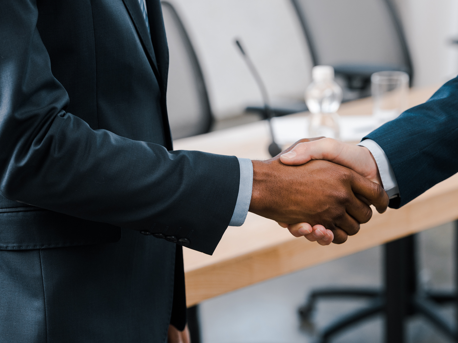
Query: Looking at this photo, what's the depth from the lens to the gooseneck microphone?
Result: around 2.24 meters
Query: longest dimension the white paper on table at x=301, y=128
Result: around 0.30 meters
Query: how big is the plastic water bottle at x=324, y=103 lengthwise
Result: around 0.20 meters
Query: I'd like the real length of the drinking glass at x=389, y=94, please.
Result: around 0.15 meters
